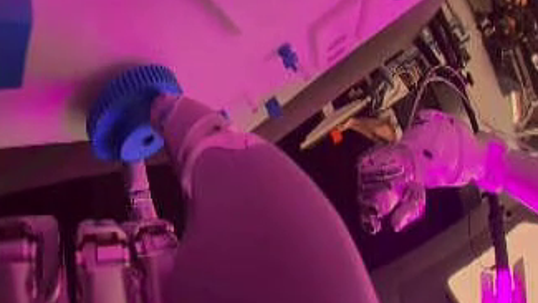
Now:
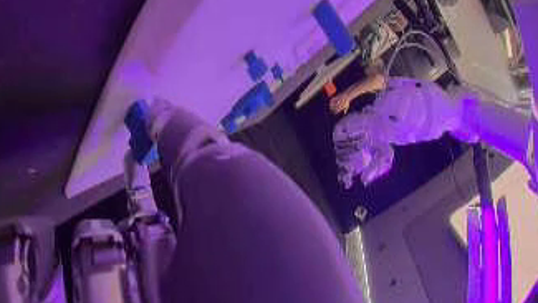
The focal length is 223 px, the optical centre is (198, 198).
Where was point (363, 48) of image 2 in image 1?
[373, 97]
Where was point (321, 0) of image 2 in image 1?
out of view
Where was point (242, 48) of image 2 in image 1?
out of view
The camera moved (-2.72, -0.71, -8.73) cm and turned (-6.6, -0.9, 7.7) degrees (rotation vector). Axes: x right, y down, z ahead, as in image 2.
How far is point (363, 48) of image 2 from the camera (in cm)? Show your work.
In image 1: (373, 97)
Lens distortion: too large to triangulate
Depth by eye ≈ 112.1 cm
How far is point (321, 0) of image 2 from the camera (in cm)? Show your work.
In image 1: out of view, so can't triangulate
Depth by eye ≈ 12.5 cm
